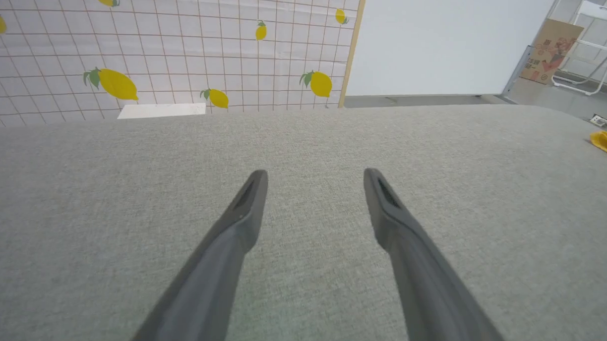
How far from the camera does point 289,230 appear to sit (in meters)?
0.16

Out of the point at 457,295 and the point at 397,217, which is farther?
the point at 397,217

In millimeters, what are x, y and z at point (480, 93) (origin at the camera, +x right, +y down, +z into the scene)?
(1027, -444, 1342)

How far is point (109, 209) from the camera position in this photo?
6.21 inches

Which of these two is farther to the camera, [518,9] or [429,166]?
[518,9]

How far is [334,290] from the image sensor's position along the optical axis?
132mm

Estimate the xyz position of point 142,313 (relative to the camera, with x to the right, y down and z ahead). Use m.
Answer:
(-0.076, 0.068, 0.115)

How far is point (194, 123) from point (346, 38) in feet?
2.15

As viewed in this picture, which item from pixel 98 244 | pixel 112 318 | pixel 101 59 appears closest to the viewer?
pixel 112 318

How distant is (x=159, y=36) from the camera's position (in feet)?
1.96

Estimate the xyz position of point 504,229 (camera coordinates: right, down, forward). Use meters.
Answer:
(0.151, 0.045, 0.177)

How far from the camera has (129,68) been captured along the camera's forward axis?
2.045 feet

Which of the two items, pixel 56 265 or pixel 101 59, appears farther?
pixel 101 59

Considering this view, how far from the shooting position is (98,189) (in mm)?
171

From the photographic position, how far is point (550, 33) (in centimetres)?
185.4

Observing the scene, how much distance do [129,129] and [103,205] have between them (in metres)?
0.11

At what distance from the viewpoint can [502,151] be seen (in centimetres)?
27.1

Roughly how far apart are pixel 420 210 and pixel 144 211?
0.640ft

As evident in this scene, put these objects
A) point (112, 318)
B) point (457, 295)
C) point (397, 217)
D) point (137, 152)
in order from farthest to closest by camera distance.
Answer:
point (137, 152) → point (112, 318) → point (397, 217) → point (457, 295)

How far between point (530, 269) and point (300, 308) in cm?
15.5

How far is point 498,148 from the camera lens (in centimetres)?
27.6

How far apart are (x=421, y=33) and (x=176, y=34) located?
95.2 cm

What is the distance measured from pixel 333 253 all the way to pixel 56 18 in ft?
2.61
